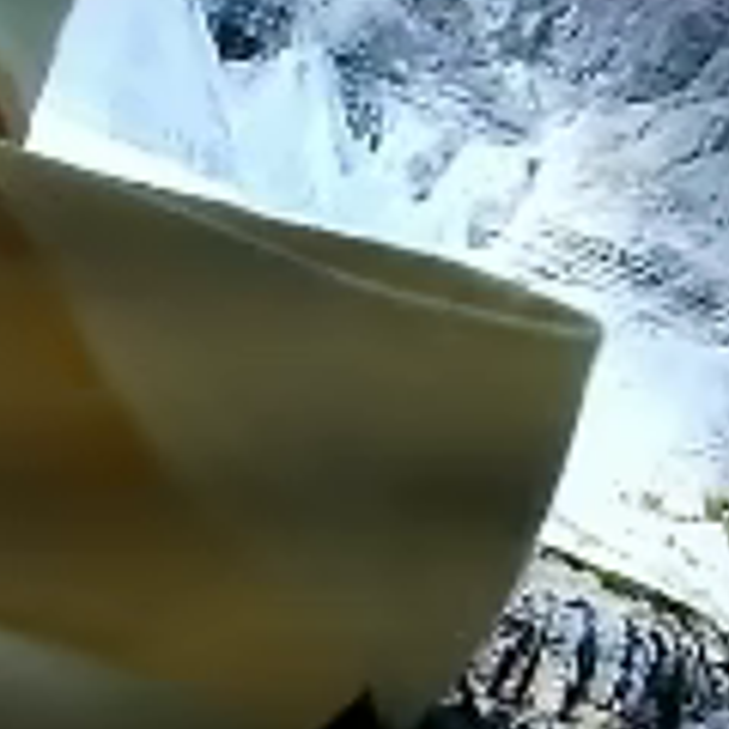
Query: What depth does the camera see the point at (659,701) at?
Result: 47.1 centimetres.
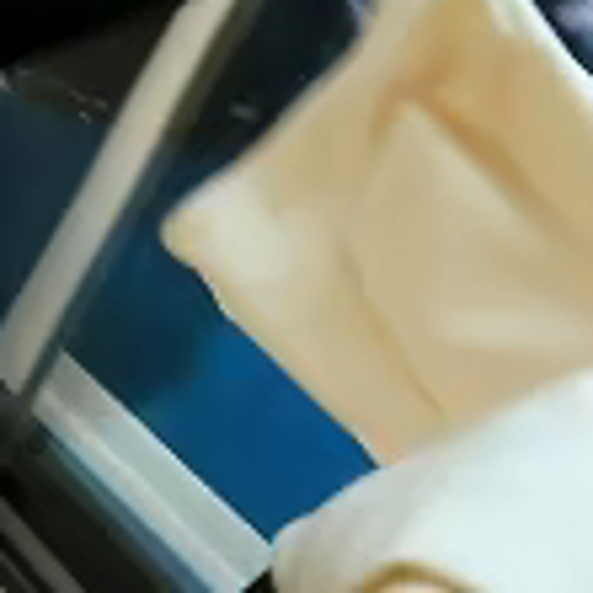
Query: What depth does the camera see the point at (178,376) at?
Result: 58.6 centimetres.
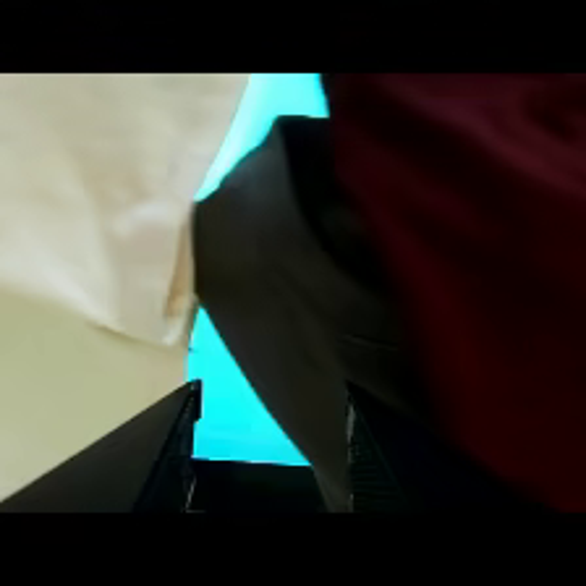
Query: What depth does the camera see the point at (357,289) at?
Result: 25.6 centimetres.
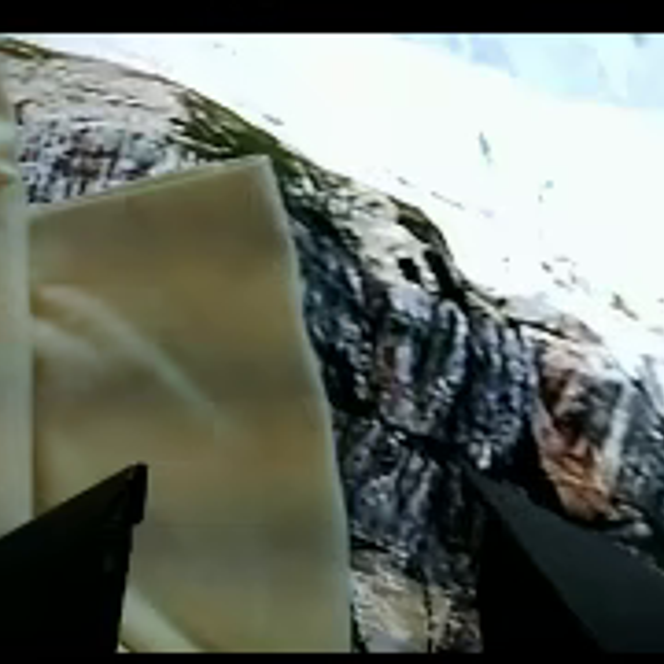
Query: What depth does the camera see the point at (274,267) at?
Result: 25.1 centimetres.
